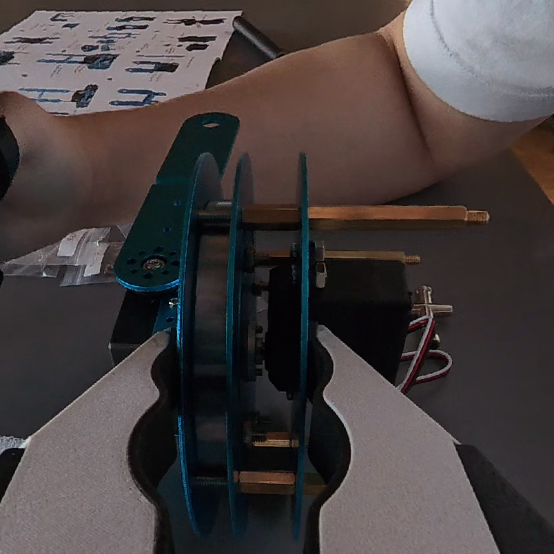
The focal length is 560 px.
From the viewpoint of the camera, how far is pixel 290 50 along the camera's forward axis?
0.677 meters

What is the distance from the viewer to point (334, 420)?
9.8 cm

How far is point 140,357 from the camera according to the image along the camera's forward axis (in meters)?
0.117

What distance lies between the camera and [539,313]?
0.975 ft

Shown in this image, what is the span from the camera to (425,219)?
6.03 inches

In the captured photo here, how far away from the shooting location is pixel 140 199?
30.9 cm

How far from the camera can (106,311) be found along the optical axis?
29.3cm
